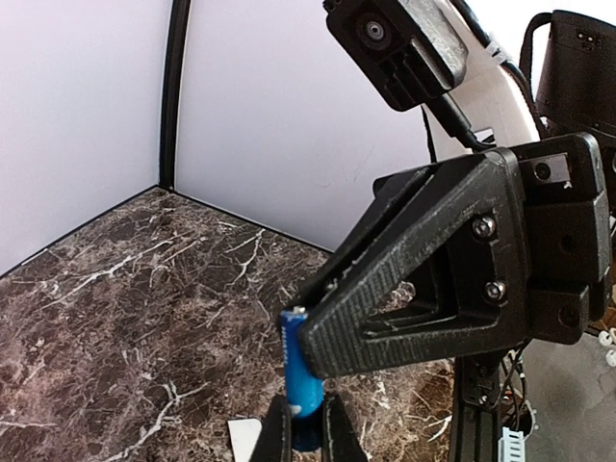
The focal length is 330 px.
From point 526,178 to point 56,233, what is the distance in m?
0.695

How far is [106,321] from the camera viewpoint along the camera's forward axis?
0.393m

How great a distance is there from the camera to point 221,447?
295 millimetres

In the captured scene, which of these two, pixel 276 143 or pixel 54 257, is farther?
pixel 276 143

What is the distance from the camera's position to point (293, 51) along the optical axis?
570mm

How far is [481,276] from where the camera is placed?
0.093 m

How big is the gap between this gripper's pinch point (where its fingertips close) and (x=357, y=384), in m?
0.347

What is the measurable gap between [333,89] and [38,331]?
2.065 feet

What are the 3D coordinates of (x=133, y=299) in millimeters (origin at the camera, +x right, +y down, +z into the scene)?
(-246, 100, 440)

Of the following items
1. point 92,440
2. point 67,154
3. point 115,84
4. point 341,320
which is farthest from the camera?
point 115,84

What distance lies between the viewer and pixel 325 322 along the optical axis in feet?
0.256

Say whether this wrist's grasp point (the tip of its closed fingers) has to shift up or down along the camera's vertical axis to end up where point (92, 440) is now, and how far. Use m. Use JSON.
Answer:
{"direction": "down", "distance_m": 0.168}

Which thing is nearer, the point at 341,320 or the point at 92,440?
the point at 341,320

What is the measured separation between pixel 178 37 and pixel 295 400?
77.1 cm

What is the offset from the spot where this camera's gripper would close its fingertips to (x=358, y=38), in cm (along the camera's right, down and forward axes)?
(1.9, -12.4, 1.2)

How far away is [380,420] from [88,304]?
433mm

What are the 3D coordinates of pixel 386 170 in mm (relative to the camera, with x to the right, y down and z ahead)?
(164, -117, 606)

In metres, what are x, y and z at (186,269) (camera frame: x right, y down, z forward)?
(-0.188, 0.062, 0.523)

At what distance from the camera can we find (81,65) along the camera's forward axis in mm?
447

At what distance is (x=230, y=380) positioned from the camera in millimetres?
371

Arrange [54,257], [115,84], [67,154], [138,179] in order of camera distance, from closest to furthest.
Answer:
[54,257], [67,154], [115,84], [138,179]

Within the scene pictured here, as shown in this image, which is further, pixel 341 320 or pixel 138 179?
pixel 138 179

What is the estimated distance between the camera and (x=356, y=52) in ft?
0.355

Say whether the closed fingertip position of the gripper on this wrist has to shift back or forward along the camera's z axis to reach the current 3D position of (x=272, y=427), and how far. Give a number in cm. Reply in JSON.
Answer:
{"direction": "back", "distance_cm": 2.1}

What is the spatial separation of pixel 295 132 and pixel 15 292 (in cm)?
58.9

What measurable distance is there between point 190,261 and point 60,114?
1.177 ft

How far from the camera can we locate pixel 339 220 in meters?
0.690
